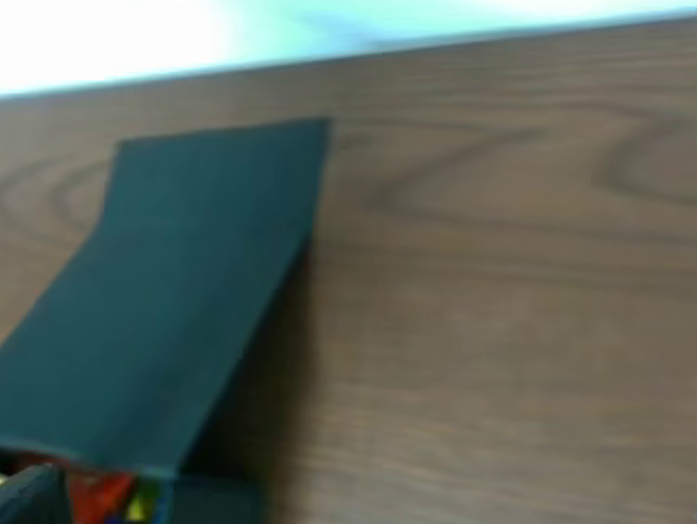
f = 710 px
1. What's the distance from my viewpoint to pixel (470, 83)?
17.3in
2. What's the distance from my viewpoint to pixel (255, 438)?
17.0in
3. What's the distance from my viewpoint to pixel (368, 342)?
16.4in
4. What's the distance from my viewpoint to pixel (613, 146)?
15.0in
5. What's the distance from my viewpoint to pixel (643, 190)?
14.4in
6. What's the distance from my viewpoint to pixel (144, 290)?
18.7in
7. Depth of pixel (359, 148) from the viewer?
18.3in
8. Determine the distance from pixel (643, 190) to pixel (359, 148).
7.2in
